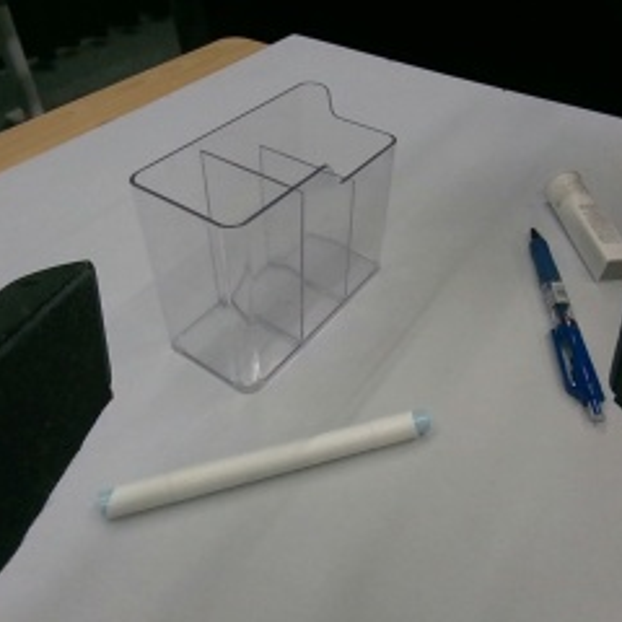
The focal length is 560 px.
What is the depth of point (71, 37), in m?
2.294
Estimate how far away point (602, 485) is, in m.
0.244
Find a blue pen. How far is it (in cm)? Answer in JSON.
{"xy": [576, 364], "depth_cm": 28.3}
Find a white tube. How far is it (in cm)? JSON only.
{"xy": [224, 472], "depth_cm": 23.8}
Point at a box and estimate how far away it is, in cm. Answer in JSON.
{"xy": [283, 231], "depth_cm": 23.4}
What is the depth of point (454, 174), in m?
0.428
